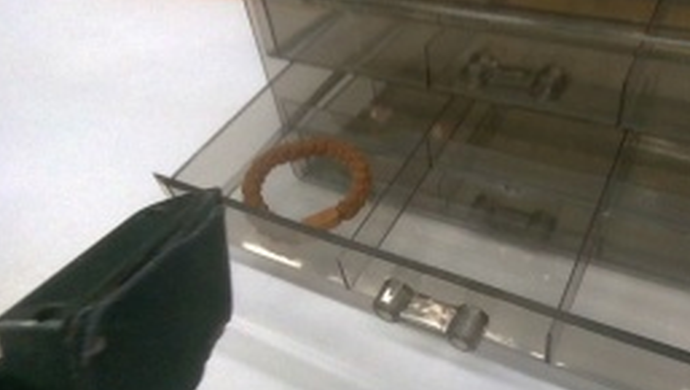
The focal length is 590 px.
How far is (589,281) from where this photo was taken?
0.738 feet

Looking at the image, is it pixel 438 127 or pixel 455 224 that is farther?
pixel 455 224

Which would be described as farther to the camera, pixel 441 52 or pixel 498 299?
pixel 441 52

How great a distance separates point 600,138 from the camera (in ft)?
0.625

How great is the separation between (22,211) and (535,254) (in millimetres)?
260

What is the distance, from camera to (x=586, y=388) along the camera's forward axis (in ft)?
0.636

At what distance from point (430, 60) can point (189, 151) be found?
0.178 metres

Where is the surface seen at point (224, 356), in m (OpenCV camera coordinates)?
(-0.045, 0.062, 0.235)

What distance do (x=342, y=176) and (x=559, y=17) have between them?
13.1 cm

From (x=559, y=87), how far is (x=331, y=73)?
0.309 ft

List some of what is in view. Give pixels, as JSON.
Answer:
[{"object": "brown beaded bracelet", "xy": [304, 178]}]

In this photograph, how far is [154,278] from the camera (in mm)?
69

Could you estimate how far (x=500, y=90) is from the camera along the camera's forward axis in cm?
20.0

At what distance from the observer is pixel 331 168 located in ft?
0.919

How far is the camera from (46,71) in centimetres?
44.5

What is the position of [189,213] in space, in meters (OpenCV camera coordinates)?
(-0.020, 0.002, 0.080)

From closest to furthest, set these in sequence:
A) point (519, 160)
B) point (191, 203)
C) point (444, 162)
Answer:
point (191, 203)
point (519, 160)
point (444, 162)

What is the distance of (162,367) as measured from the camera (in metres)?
0.071
